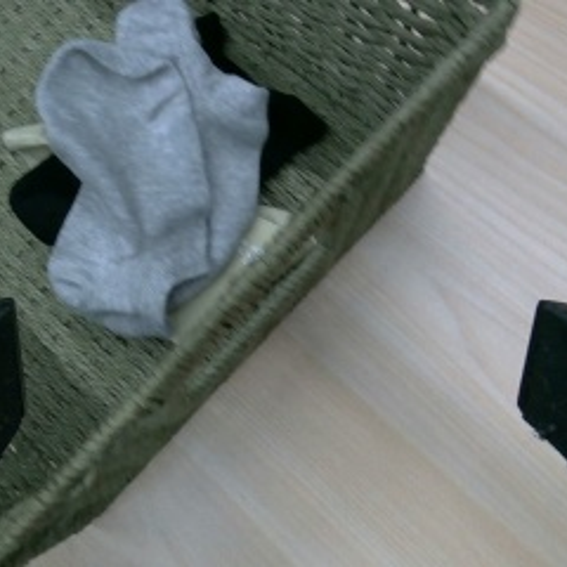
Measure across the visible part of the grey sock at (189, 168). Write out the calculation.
True size ~ 8.9 cm
Endpoints: (69, 168), (258, 168)
Apparent size = 258 - 69 = 189 px
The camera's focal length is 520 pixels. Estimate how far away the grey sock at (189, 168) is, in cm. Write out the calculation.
Distance from the camera = focal length * true size / apparent size = 520 * 8.9 / 189 = 24.5 cm
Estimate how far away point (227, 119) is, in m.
0.241
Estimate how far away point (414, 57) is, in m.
0.211
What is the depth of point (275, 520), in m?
0.250
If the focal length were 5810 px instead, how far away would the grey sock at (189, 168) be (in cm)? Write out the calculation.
Distance from the camera = focal length * true size / apparent size = 5810 * 8.9 / 189 = 273.6 cm
